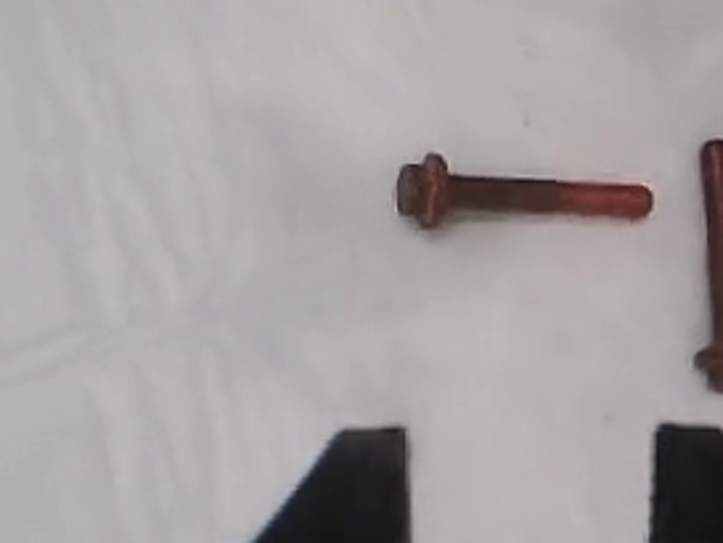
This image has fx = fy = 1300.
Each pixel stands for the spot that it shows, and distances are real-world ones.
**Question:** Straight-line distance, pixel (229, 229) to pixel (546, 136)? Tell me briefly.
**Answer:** Estimated: 9.4 cm.

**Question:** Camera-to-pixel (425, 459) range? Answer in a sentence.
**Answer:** That's 33.8 cm.

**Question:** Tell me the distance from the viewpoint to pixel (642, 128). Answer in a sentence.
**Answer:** Pixel (642, 128) sits about 37.4 cm away.

